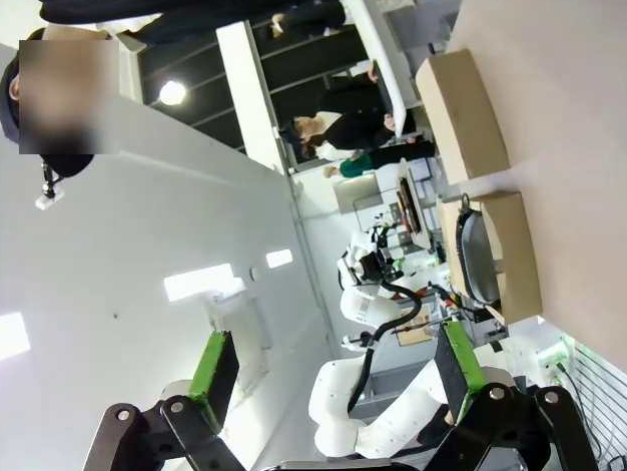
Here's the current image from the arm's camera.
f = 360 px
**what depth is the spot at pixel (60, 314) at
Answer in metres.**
~1.471 metres

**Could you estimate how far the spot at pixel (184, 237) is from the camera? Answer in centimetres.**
~278.4 centimetres

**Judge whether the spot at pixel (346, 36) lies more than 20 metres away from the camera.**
no

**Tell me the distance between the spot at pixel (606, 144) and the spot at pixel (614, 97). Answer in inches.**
~2.3 inches

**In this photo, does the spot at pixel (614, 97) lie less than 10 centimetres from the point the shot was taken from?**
no

